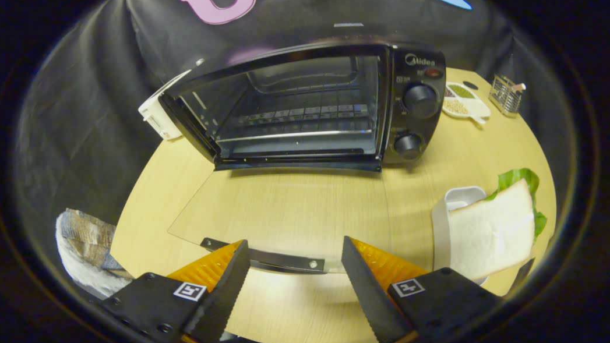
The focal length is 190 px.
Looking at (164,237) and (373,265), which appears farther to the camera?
(164,237)

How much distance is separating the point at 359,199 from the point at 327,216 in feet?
0.166

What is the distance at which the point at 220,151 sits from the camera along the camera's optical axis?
308mm

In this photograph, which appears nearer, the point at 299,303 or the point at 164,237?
the point at 299,303

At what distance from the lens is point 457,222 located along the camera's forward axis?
0.188m

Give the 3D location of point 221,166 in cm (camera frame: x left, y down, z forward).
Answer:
(14.3, -1.0, 30.7)

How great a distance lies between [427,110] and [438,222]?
0.149m

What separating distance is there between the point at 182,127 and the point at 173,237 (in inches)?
9.09

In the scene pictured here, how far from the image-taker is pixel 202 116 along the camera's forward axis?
25.3 centimetres

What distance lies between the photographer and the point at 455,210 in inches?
7.77

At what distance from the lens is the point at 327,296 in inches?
7.06

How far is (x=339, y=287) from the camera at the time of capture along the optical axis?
186 millimetres

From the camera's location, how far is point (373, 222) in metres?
0.227

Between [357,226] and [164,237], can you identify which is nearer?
[357,226]

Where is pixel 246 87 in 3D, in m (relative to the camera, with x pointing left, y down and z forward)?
(0.130, -0.218, 0.376)

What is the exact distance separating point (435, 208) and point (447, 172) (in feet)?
0.267

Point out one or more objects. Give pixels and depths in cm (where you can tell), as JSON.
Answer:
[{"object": "white dish", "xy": [445, 207], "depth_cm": 16.9}, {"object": "toaster oven", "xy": [306, 105]}, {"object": "round wooden table", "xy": [166, 184], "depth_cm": 36.4}, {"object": "door handle", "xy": [265, 258], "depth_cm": 19.8}, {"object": "wire holder", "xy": [506, 94]}]

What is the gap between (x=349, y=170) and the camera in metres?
0.280
